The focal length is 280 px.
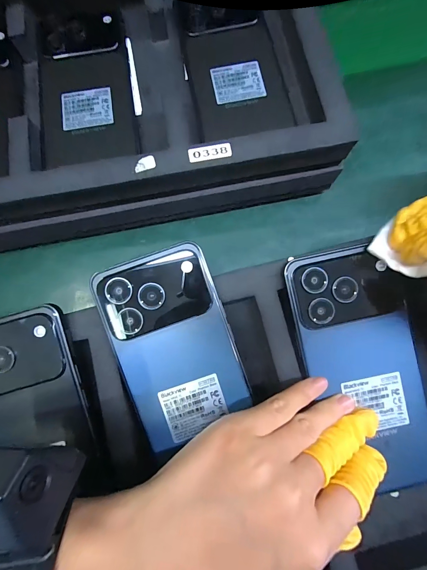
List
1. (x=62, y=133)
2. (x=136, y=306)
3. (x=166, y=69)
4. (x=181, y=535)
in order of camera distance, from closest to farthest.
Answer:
(x=181, y=535)
(x=136, y=306)
(x=62, y=133)
(x=166, y=69)

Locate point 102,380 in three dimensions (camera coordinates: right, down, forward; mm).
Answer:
(-74, 63, 184)

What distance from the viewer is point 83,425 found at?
0.582 ft

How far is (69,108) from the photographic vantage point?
0.733 feet

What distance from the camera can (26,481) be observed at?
9.8 centimetres

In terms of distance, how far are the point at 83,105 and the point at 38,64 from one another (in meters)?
0.061

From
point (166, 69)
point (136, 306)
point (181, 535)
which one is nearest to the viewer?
point (181, 535)

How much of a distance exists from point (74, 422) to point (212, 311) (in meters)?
0.113

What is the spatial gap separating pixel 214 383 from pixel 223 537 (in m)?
0.078

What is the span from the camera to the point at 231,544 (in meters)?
0.112

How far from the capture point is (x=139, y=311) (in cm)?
17.6

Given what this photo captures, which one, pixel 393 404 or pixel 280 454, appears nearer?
pixel 280 454

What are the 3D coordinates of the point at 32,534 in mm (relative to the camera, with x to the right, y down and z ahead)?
(-64, 88, 97)

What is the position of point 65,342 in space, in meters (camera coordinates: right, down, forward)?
(-0.096, 0.037, 0.180)

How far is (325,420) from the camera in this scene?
16.4 cm

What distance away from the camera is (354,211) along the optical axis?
261mm

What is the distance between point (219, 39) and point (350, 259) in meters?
0.218

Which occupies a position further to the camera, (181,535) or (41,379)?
(41,379)

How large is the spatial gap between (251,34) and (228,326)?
25.0 cm

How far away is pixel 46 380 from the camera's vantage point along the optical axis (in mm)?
176

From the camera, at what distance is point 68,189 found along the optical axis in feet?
0.638

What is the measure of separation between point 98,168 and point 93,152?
2.3 cm

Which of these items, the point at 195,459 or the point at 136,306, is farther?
the point at 136,306
